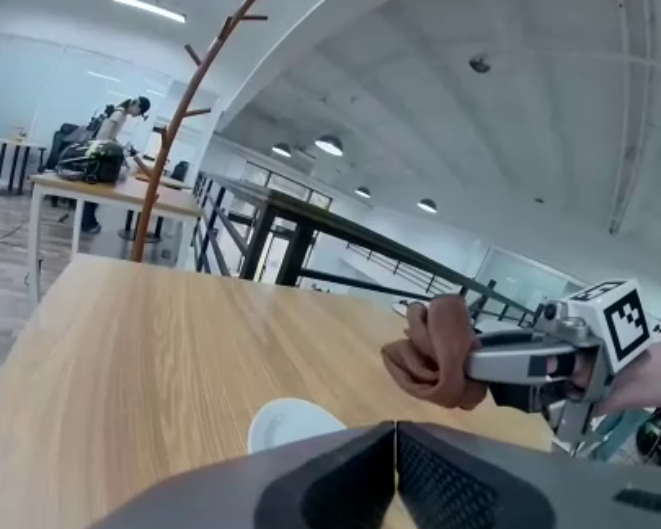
Where in the image do you see the plate, and how far from the camera (in meters)?
Answer:
(291, 422), 0.26 m
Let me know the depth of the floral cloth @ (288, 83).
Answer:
no floral cloth visible
does the camera sit more than 3 m from the spot at (332, 142)
Reply YES or NO.
Answer:
YES
What distance separates the cloth @ (431, 356) from the camera?
Answer:
about 0.16 m
Depth reading at the spot at (330, 453)?
Answer:
about 0.07 m
